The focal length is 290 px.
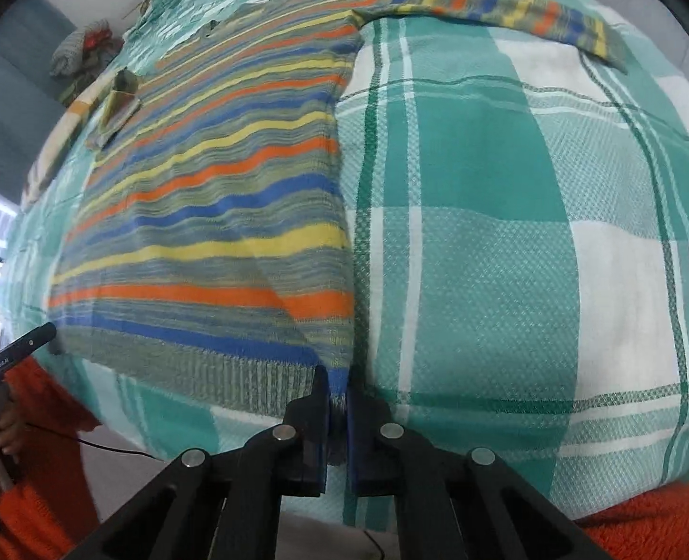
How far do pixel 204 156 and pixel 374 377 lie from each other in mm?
181

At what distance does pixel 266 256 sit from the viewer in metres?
0.139

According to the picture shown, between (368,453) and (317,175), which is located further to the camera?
(317,175)

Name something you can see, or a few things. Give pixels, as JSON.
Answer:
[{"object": "orange fleece sleeve", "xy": [41, 485]}]

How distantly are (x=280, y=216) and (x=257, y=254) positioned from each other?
0.87 inches

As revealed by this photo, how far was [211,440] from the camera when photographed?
0.430 feet

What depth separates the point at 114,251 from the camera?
7.14 inches

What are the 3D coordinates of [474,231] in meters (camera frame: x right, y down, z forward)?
(0.056, -0.021, 0.116)

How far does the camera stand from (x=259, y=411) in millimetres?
126

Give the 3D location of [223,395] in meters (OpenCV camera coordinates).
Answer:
(-0.062, 0.059, 0.132)

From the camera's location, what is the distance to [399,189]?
130 mm

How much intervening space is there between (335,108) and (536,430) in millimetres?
200

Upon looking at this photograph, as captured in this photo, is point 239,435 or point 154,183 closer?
point 239,435

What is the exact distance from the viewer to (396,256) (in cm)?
12.3

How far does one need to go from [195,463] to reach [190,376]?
90mm

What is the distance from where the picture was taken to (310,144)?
0.151 meters

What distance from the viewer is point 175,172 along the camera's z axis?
184mm

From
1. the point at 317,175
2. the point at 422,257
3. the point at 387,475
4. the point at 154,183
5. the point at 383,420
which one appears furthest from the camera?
the point at 154,183
